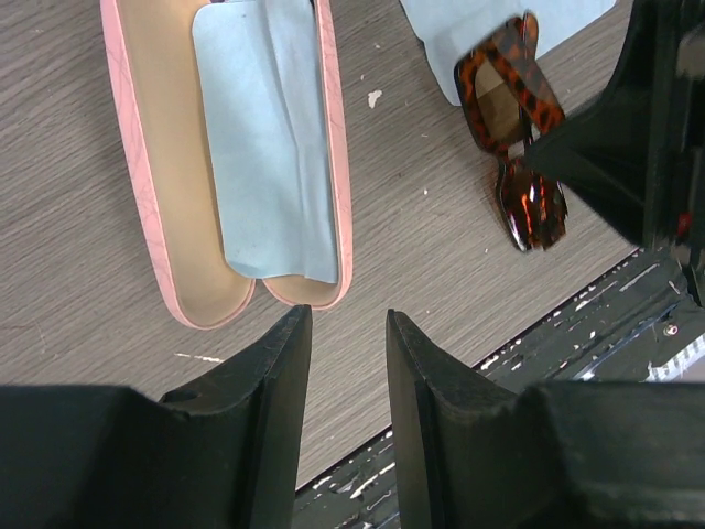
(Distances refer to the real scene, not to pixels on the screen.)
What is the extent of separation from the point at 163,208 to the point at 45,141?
0.081 metres

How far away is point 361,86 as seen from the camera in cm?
24.0

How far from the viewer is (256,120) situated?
21.4 cm

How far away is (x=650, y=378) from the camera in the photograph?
13.90 inches

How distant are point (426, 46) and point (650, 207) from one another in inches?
5.99

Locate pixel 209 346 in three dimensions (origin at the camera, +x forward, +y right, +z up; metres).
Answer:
(0.249, -0.083, -0.046)

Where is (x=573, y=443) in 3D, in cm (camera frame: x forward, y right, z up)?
(3.2, 1.7, -1.3)

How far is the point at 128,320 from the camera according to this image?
23.3cm

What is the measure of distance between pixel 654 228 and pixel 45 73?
27.0 centimetres

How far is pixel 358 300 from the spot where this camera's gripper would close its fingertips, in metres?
0.119

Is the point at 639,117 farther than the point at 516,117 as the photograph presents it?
No

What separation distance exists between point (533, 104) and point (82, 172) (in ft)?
0.726

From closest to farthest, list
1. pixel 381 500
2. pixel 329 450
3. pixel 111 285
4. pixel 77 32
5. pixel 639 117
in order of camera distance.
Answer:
pixel 639 117
pixel 77 32
pixel 111 285
pixel 329 450
pixel 381 500

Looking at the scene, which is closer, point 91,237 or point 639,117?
point 639,117

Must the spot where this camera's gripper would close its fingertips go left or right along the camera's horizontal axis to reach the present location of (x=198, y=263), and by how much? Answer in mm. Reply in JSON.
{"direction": "left", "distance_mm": 72}

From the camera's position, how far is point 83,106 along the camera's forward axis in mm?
205

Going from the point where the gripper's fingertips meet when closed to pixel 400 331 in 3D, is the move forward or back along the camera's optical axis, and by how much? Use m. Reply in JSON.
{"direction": "back", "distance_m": 0.033}

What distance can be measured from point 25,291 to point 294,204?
5.61 inches

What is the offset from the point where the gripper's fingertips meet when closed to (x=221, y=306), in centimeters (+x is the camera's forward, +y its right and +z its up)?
(6.9, -6.4, -0.4)

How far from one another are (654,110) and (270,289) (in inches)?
7.23

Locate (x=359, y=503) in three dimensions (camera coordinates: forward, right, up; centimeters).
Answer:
(30.4, 0.5, -16.8)

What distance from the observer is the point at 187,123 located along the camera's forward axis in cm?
20.5

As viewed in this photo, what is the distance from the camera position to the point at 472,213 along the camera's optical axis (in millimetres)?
277

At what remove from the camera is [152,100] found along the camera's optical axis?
0.177 metres

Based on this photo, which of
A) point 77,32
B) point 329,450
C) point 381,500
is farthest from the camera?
point 381,500

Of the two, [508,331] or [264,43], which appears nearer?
[264,43]

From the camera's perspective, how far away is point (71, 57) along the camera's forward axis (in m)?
0.199
